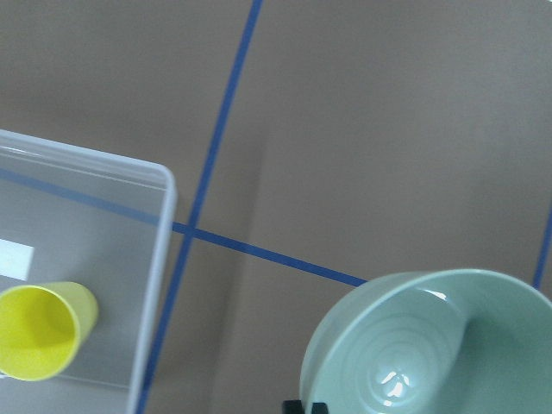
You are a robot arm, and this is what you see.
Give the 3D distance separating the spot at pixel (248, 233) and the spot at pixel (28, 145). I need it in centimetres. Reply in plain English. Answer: Roughly 20.9 centimeters in a straight line.
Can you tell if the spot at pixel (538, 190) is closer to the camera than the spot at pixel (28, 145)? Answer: Nope
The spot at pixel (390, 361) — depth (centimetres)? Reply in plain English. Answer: About 20.9 centimeters from the camera.
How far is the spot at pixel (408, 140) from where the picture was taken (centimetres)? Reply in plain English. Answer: About 39.0 centimeters from the camera.
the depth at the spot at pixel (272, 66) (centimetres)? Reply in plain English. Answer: That's 37.3 centimeters.
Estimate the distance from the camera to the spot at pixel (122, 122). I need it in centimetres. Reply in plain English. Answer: Roughly 36.0 centimeters from the viewpoint.
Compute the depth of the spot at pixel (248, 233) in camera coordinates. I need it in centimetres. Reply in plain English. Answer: Somewhere near 37.5 centimeters.
